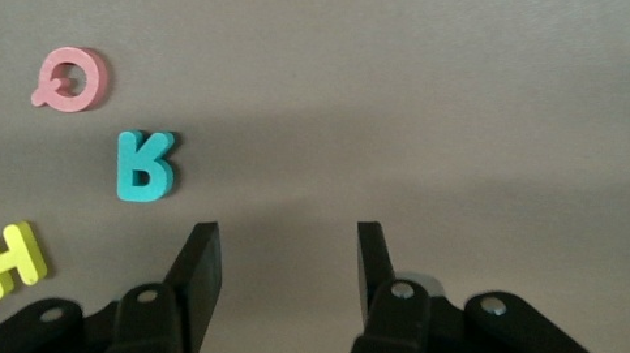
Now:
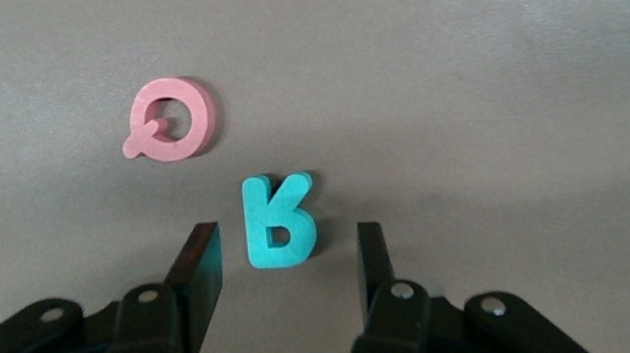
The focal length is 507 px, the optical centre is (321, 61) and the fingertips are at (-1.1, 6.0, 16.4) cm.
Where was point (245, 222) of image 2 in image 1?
[118, 164]
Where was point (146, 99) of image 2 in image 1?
[53, 62]
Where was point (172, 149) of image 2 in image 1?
[69, 102]
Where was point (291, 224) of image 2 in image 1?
[151, 170]
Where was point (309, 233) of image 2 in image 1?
[165, 178]
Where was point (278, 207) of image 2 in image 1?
[143, 156]
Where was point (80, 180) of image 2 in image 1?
out of view
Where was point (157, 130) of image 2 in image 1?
[59, 87]
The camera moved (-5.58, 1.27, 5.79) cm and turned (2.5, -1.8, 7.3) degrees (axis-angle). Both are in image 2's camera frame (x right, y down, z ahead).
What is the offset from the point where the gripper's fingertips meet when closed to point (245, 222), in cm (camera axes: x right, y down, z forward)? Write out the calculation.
Match in image 1: (118, 164)
Lens distortion: small
With the camera's turn undone = (118, 164) rotated by (-2.5, 1.8, -7.3) degrees = (150, 210)
Parallax in x = 150 - 245 = -95 px
Pixels from centre = 150 - 321 = -171 px
Depth = (focal length * move right - pixels from centre * move ahead) / parallax = (507 * (-5.58) - (-171) * 5.79) / (-95) = (-2829.06 - (-990.09)) / (-95) = -1838.97 / (-95) = 19.4 cm
Right of the camera = (x - centre x) * depth / focal length = (245 - 321) * 19.4 / 507 = -2.9 cm
Down from the camera = (y - centre y) * depth / focal length = (222 - 61) * 19.4 / 507 = 6.2 cm
From the fingertips = (right, down, depth) - fingertips = (-2.9, 6.2, 19.4) - (-1.1, 6.0, 16.4) = (-1.8, 0.2, 3.0) cm
Would the fingertips close on that exact spot? no
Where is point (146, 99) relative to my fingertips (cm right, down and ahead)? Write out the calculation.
Match in image 1: (53, 62)
Lens distortion: small
With the camera's turn undone = (53, 62) rotated by (-2.5, 1.8, -7.3) degrees = (76, 116)
Parallax in x = 76 - 146 = -70 px
Pixels from centre = 76 - 321 = -245 px
Depth = (focal length * move right - pixels from centre * move ahead) / parallax = (507 * (-5.58) - (-245) * 5.79) / (-70) = (-2829.06 - (-1418.55)) / (-70) = -1410.51 / (-70) = 20.2 cm
Right of the camera = (x - centre x) * depth / focal length = (146 - 321) * 20.2 / 507 = -7.0 cm
Down from the camera = (y - centre y) * depth / focal length = (99 - 61) * 20.2 / 507 = 1.5 cm
From the fingertips = (right, down, depth) - fingertips = (-7.0, 1.5, 20.2) - (-1.1, 6.0, 16.4) = (-5.9, -4.5, 3.8) cm
Would the fingertips close on that exact spot? no
